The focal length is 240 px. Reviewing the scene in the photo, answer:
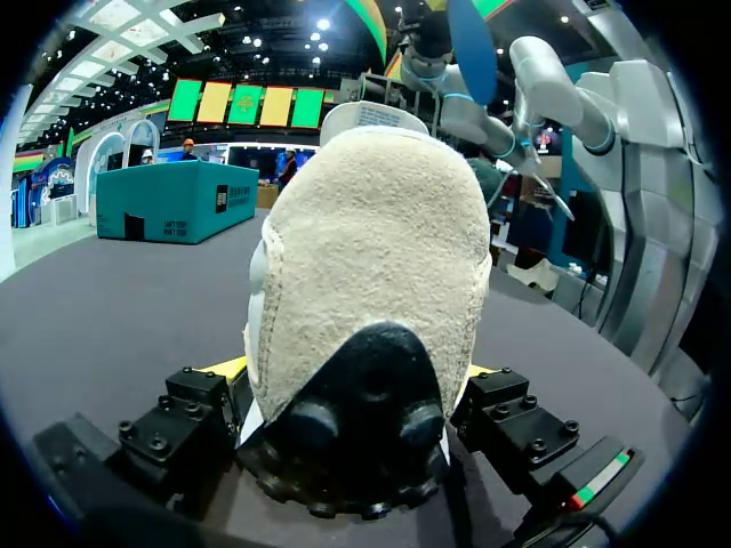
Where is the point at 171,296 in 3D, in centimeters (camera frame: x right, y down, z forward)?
(-17.6, 2.2, 17.9)

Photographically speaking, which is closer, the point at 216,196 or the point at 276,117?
the point at 216,196

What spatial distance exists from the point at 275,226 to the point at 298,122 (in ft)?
20.597

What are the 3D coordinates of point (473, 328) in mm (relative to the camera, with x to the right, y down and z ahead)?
(32, 15, 61)

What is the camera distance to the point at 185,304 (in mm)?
173

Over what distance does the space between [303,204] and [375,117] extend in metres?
0.095

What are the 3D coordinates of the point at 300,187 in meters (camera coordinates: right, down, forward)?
(-0.015, -0.023, 0.061)

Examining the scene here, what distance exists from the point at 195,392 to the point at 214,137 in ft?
22.425

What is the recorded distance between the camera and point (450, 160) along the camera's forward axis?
63 millimetres

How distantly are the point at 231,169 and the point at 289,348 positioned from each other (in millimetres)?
500

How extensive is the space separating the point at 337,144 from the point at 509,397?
0.100 meters

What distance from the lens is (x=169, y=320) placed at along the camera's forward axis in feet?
0.480

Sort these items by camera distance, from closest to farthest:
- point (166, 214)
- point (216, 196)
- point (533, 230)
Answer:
point (166, 214) → point (216, 196) → point (533, 230)

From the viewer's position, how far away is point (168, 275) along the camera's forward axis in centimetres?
21.6

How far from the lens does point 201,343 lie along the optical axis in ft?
0.444

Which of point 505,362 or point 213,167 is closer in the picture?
point 505,362

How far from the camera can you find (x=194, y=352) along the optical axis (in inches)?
4.91

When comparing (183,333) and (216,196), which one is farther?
(216,196)

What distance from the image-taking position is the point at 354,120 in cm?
11.8

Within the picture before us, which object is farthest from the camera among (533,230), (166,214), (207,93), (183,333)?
(207,93)

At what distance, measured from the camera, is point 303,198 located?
61mm

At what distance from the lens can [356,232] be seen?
0.059m

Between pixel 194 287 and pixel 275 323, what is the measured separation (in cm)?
20.6
